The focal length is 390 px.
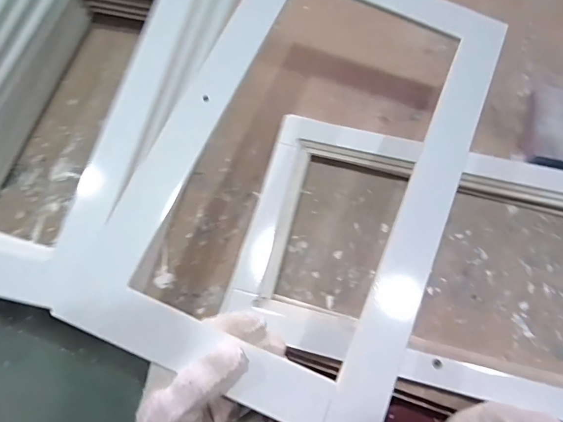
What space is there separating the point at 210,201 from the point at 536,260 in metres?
0.371

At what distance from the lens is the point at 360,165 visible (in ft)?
1.515

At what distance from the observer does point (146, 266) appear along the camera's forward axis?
0.440m

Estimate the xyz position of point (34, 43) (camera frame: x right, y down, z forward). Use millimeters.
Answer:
(-301, -205, 485)

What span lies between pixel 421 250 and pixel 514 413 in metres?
0.165

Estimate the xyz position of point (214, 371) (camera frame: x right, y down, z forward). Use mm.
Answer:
(-46, 112, 274)

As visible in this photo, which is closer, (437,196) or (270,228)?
(437,196)

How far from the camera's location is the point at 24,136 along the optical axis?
499 mm

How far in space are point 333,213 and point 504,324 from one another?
214mm

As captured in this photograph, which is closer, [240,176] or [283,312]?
[283,312]

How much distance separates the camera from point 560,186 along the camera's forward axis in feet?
1.390

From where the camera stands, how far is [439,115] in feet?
1.189

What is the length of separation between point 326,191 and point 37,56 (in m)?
0.394

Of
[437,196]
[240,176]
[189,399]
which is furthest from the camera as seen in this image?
[240,176]

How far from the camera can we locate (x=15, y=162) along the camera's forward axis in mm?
493

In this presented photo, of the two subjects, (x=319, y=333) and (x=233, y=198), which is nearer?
(x=319, y=333)

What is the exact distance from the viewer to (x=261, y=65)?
0.516 meters

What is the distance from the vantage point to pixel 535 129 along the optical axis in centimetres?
44.9

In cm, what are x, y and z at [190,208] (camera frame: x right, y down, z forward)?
(-10.8, -0.3, 46.7)

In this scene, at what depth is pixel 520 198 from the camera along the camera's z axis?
432 millimetres

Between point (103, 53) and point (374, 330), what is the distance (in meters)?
0.504

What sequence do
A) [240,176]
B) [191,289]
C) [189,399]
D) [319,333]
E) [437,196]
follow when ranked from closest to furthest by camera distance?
1. [189,399]
2. [437,196]
3. [319,333]
4. [191,289]
5. [240,176]

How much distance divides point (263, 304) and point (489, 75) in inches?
12.56
